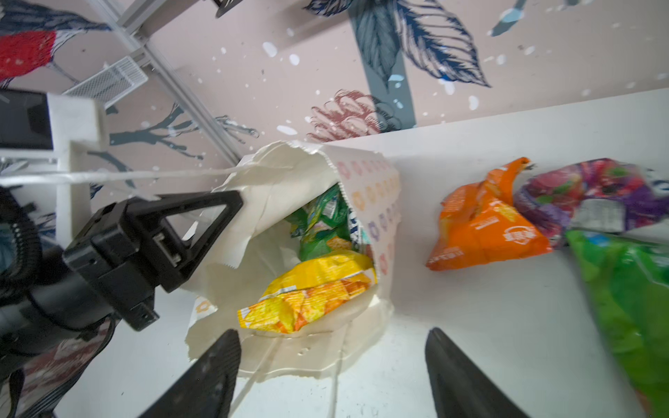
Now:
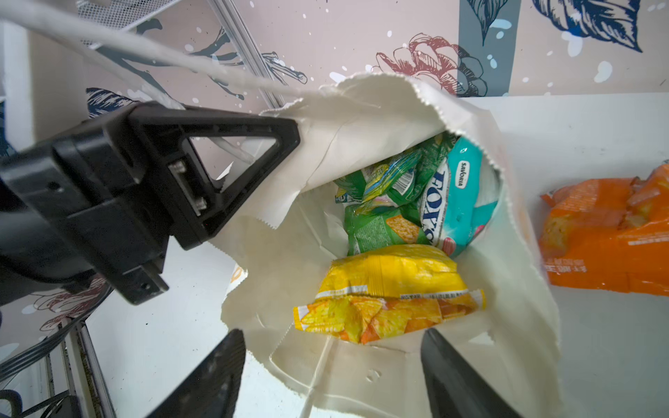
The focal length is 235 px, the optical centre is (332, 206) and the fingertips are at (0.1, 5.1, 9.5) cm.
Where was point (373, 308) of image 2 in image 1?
[299, 299]
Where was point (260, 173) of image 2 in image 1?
[217, 230]
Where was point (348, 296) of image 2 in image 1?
[280, 295]
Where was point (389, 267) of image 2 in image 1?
[309, 268]
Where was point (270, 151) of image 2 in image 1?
[223, 213]
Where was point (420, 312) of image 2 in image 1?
[331, 294]
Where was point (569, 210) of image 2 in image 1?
[449, 211]
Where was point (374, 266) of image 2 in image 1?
[299, 269]
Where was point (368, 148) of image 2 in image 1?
[297, 195]
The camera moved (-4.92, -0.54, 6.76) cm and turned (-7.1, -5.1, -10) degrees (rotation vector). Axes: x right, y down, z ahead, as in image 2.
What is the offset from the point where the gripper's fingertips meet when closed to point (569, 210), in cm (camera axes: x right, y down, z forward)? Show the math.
In image 1: (449, 211)
Lens distortion: small
Without the rotation = (449, 211) rotated by (7.1, 5.1, 10) degrees = (476, 205)
Shift in x = 476 − 569 = -93 px
Pixels from centre = 476 − 332 = 144 px
Depth = (focal length × move right − pixels from centre × move ahead) ÷ shift = (235 × (-4.92) − 144 × 6.76) ÷ (-93) = (-1156.2 − 973.44) ÷ (-93) = -2129.64 ÷ (-93) = 22.9 cm
Right of the camera = (x − centre x) × depth ÷ focal length = (569 − 332) × 22.9 ÷ 235 = 23.1 cm
Down from the camera = (y − centre y) × depth ÷ focal length = (210 − 206) × 22.9 ÷ 235 = 0.4 cm
From the fingertips = (right, down, depth) − fingertips = (23.1, 0.4, 22.9) − (0.1, 5.1, 9.5) = (23.0, -4.7, 13.4) cm
Would closing now pinch that exact spot? no
